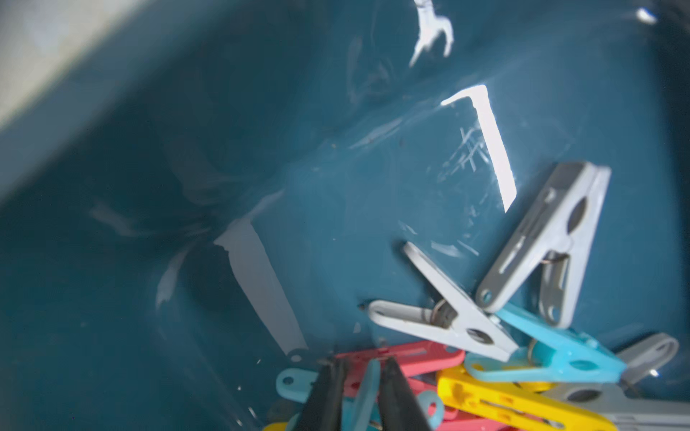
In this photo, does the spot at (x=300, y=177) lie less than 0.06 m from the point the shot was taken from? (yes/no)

No

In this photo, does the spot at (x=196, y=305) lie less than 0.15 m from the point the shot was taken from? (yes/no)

Yes

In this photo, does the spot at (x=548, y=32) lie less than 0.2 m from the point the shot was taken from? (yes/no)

Yes

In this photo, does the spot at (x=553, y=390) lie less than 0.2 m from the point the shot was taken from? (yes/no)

Yes

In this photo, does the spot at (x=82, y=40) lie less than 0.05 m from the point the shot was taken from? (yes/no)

No

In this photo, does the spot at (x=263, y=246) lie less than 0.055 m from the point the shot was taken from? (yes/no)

No

